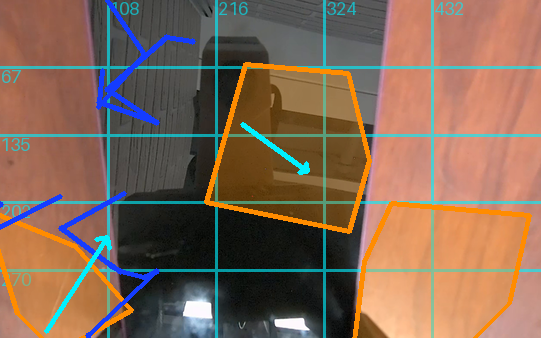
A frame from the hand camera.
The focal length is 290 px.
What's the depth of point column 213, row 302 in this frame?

91 millimeters

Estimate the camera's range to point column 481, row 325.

113 millimeters

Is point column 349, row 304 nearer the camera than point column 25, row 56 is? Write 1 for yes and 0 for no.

0

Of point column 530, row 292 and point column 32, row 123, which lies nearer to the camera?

Point column 32, row 123

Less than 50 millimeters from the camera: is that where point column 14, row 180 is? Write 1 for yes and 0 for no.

0

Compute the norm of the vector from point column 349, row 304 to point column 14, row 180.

113 millimeters

